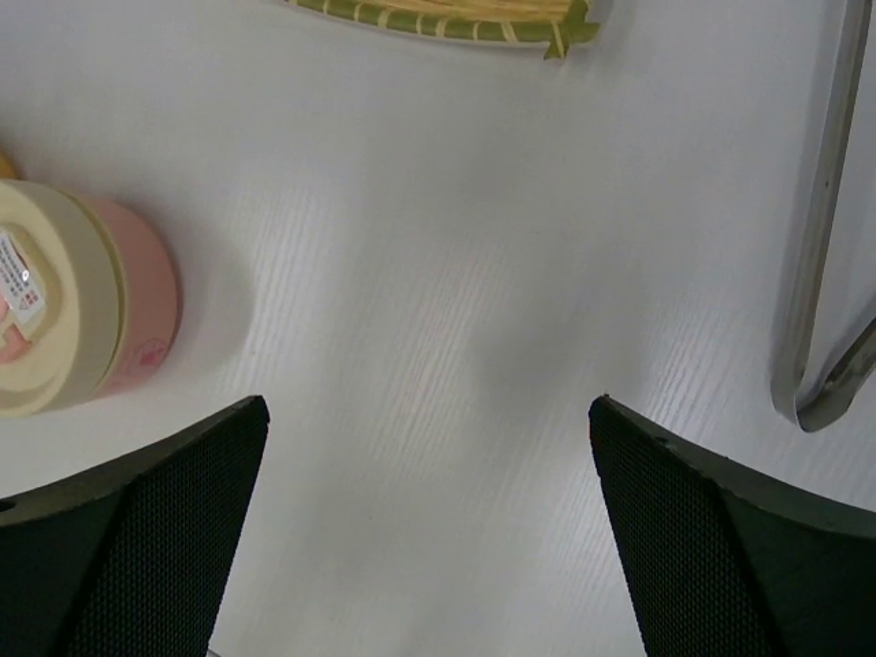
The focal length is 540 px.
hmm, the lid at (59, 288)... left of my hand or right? Left.
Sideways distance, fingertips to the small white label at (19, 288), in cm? 19.1 centimeters to the left.
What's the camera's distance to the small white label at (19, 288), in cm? 24.8 centimeters.
